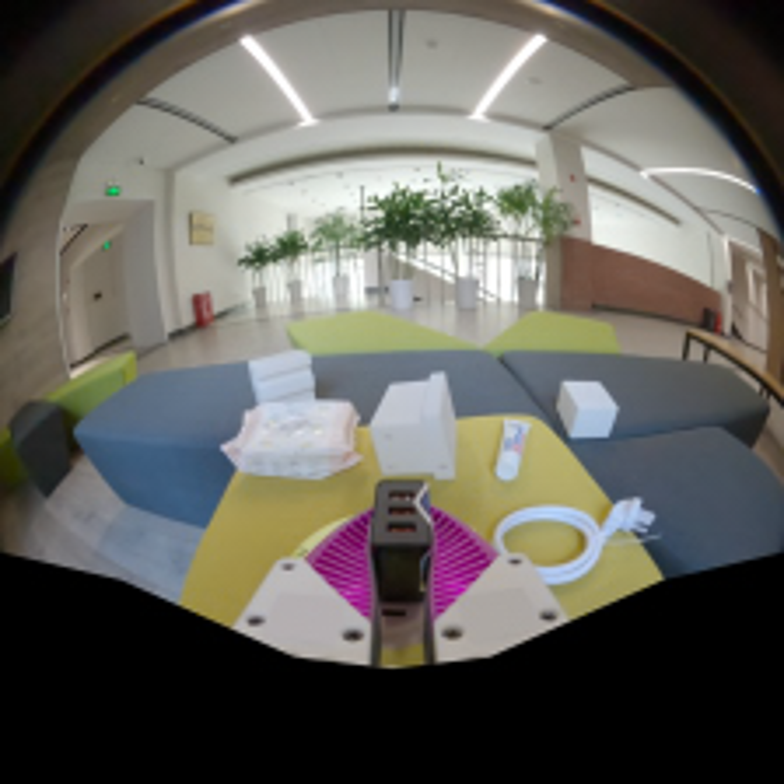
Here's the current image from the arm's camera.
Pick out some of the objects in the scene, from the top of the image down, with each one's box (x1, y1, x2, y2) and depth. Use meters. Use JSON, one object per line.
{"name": "green potted plant", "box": [430, 164, 497, 308], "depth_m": 3.499}
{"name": "green potted plant", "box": [494, 178, 574, 308], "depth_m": 3.544}
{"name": "green potted plant", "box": [360, 182, 430, 308], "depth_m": 3.441}
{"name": "green potted plant", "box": [308, 210, 360, 298], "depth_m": 5.144}
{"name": "green potted plant", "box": [273, 228, 308, 301], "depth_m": 5.084}
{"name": "green potted plant", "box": [238, 238, 280, 308], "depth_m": 5.089}
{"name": "red fire extinguisher", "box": [192, 294, 214, 326], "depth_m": 4.125}
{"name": "green ottoman", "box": [483, 312, 620, 357], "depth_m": 1.120}
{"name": "green ottoman", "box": [287, 312, 480, 357], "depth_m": 1.199}
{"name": "white box", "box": [371, 374, 455, 480], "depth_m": 0.294}
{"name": "white box", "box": [556, 382, 620, 438], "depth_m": 0.414}
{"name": "white tissue pack", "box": [220, 399, 360, 480], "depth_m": 0.330}
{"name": "white tube", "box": [497, 420, 528, 480], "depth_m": 0.333}
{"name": "white coiled cable", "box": [494, 497, 654, 584], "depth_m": 0.201}

